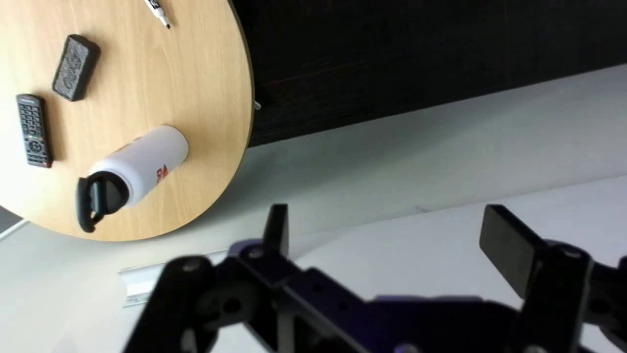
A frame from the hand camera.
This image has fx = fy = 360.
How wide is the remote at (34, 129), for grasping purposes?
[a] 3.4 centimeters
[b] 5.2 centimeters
b

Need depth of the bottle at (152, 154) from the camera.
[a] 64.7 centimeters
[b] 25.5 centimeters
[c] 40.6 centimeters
a

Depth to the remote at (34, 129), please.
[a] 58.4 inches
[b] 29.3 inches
b

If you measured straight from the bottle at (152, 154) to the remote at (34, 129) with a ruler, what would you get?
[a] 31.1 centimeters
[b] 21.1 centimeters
a

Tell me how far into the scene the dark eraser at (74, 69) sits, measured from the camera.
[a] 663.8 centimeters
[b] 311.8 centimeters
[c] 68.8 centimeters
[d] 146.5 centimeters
c

